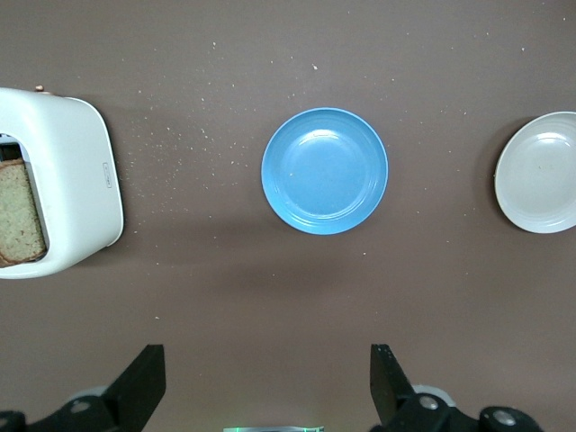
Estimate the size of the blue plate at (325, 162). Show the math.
Actual span ~ 19.8 cm
Opposite edges: (324, 108), (324, 234)
Span in pixels = 234 - 108 = 126 px
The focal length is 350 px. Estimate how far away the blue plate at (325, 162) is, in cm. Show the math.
Depth = focal length * actual span / span in pixels = 350 * 19.8 / 126 = 55.0 cm
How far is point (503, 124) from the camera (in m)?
0.564
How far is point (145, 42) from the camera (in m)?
0.516
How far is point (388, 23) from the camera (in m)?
0.524
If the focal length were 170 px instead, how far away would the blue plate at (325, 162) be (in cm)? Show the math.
Depth = focal length * actual span / span in pixels = 170 * 19.8 / 126 = 26.7 cm
